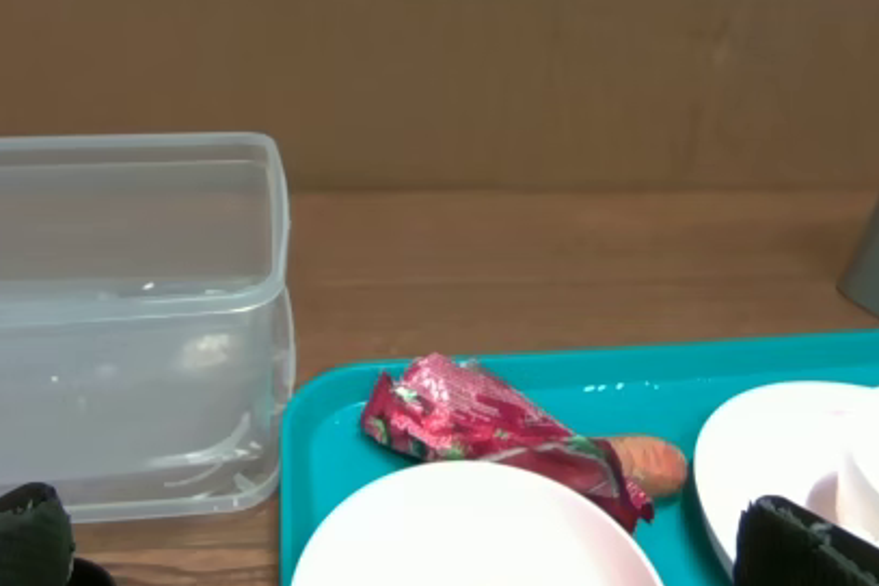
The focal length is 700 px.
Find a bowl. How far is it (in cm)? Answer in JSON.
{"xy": [463, 545], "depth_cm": 26.7}
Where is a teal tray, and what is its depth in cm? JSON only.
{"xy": [651, 390], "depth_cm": 38.7}
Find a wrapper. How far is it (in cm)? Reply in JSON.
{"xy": [443, 414], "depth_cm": 32.6}
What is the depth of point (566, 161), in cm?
62.2
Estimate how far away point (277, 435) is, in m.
0.332
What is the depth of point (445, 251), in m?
0.525
